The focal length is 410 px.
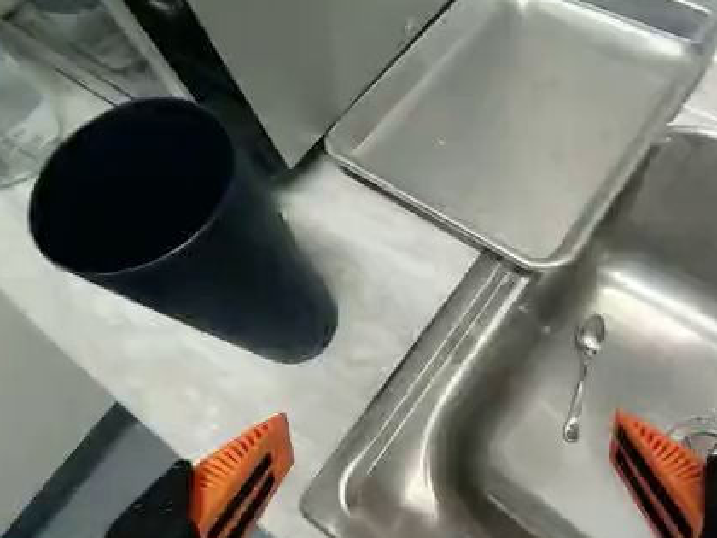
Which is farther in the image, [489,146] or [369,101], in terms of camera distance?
[369,101]

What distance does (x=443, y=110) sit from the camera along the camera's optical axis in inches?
15.69

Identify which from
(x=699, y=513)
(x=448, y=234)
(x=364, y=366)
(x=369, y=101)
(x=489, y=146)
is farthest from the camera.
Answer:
(x=369, y=101)

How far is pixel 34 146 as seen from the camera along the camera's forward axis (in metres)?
0.47

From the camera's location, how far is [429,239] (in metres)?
0.34

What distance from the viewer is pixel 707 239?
1.240ft

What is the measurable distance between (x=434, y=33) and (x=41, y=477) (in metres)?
1.45

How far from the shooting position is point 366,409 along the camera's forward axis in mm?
291

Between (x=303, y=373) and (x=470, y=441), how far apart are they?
20.4cm

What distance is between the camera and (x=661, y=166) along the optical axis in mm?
353

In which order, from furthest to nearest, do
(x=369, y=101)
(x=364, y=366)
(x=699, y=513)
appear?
(x=369, y=101)
(x=364, y=366)
(x=699, y=513)

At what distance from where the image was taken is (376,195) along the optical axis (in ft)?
1.23

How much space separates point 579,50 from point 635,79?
0.07 metres

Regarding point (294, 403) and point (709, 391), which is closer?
point (294, 403)

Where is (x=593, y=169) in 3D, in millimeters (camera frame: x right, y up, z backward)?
(196, 85, -324)

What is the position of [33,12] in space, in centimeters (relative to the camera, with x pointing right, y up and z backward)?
(-35.6, 28.2, -57.3)

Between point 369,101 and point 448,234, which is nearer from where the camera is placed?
point 448,234

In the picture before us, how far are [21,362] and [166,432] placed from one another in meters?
0.96

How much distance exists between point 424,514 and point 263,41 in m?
0.32

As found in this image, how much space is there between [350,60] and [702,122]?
12.28 inches

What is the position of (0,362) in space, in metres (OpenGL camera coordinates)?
(-0.766, -0.214, -1.034)

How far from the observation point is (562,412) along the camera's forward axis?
433mm

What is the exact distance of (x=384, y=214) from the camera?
1.194 ft
